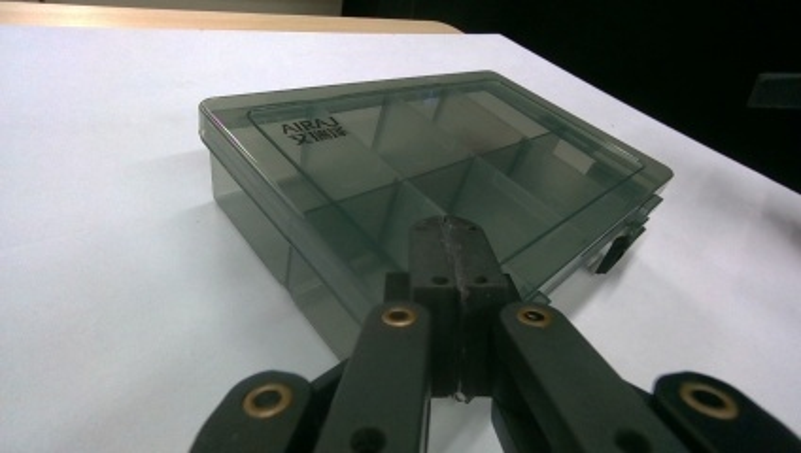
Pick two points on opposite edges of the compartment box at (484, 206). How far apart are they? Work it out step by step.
Physical size ≈ 19.9 cm
Endpoints: (241, 230), (658, 189)
Size in the image = √((658 − 241)² + (230 − 189)²) = 419 px
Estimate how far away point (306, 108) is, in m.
0.183
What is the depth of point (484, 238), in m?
0.099
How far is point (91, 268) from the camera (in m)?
0.142
